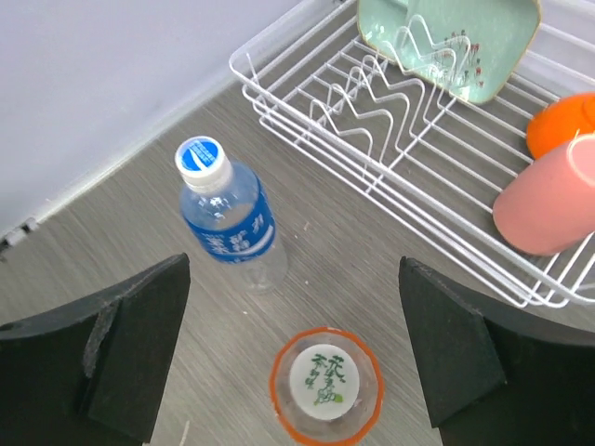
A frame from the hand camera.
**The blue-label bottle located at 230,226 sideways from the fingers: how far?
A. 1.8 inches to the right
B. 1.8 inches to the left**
B.

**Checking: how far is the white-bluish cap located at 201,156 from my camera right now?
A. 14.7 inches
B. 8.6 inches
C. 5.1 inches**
B.

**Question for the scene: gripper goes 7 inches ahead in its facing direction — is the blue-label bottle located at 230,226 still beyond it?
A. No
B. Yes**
A.

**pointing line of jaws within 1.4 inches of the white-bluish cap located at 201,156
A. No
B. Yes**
A.

